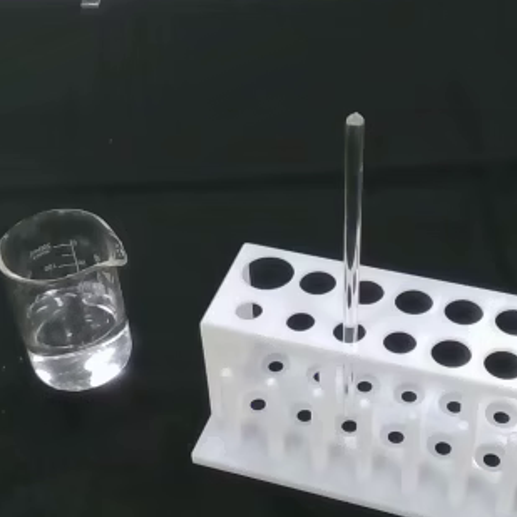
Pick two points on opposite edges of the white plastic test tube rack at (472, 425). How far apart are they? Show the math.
Real size ≈ 13.0 cm
Opposite edges: (382, 508), (428, 280)
Apparent size = √((428 − 382)² + (508 − 280)²) = 233 px
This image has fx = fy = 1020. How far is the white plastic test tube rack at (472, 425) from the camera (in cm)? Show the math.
Distance = focal length × real size / apparent size = 1020 × 13.0 / 233 = 56.9 cm
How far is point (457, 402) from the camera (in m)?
0.541
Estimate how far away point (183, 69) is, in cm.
94.0
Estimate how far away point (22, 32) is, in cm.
100.0
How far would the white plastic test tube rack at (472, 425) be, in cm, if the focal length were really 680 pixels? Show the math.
Distance = focal length × real size / apparent size = 680 × 13.0 / 233 = 37.9 cm
